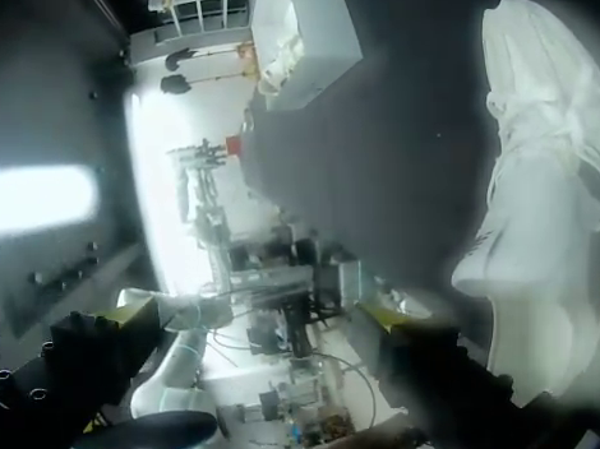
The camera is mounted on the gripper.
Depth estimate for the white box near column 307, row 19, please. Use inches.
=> 12.7 in.
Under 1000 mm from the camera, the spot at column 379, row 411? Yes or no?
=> No.
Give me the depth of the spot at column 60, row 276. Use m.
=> 2.334 m.
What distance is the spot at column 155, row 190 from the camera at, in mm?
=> 4379 mm.
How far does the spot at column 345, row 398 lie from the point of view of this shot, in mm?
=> 3363 mm.
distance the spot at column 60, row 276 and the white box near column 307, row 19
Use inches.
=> 146.5 in.
